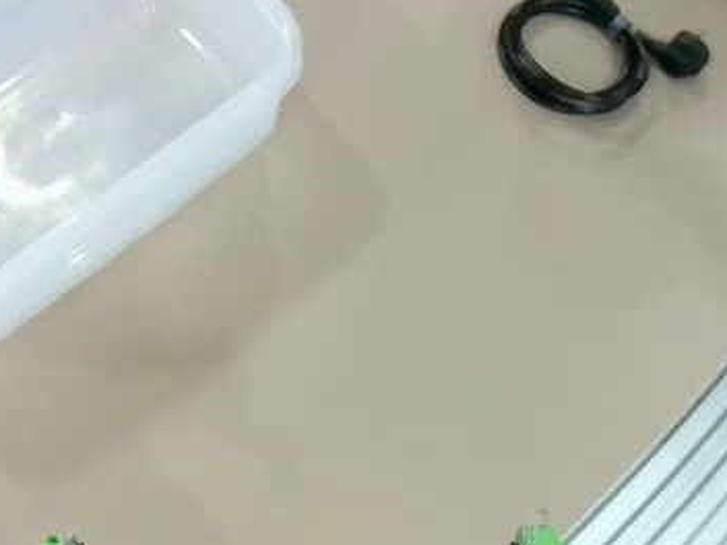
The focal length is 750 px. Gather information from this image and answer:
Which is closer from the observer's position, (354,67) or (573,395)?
(573,395)

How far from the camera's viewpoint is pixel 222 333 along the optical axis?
0.51m

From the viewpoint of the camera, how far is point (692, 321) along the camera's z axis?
0.54 metres

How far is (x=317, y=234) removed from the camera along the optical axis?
0.54 metres

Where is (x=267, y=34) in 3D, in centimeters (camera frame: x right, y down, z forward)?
(-6.1, -15.8, 47.6)

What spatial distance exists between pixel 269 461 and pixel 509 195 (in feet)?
0.86

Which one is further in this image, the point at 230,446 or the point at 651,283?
the point at 651,283

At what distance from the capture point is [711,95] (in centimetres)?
60.9

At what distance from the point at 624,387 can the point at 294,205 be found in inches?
10.80

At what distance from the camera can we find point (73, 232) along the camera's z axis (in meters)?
0.41

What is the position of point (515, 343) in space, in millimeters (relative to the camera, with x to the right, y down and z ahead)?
(108, 49, 524)

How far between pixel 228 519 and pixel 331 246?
202mm

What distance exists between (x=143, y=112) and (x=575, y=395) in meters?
0.38

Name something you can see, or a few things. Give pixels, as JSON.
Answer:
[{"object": "clear plastic bin", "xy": [269, 38]}]

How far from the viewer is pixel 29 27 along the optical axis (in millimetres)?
510

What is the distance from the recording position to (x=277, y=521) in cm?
47.4

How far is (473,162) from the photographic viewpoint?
563 mm

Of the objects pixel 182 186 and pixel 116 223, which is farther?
pixel 182 186
